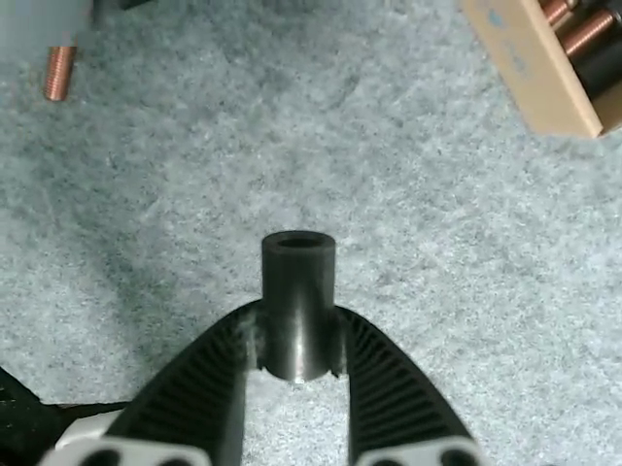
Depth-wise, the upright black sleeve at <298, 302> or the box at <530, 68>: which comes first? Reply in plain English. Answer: The upright black sleeve is closer to the camera.
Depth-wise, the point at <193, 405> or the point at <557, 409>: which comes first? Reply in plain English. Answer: The point at <193, 405> is closer to the camera.
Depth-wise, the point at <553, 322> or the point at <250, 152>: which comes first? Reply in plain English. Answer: The point at <250, 152> is closer to the camera.
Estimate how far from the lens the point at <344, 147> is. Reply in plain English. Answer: Somewhere near 8.8 in.
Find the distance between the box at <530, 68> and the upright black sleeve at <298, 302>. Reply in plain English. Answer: It's about 5.9 in.
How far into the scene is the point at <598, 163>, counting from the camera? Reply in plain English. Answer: Somewhere near 9.2 in.
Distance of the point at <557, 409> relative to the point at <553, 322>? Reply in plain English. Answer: It comes to 2.4 in.
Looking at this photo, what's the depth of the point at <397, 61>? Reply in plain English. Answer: Looks like 8.4 in.
